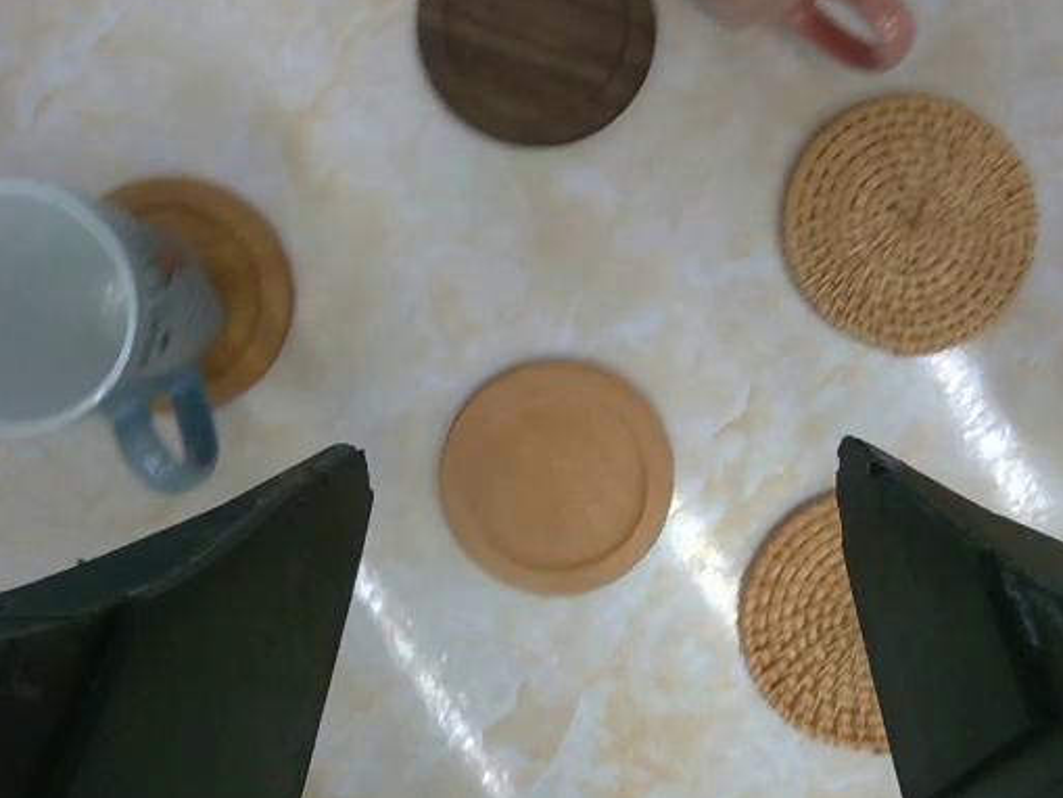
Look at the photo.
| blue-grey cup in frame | Yes. |
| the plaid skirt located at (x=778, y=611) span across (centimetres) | Not in view. |
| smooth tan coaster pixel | (x=556, y=475) |
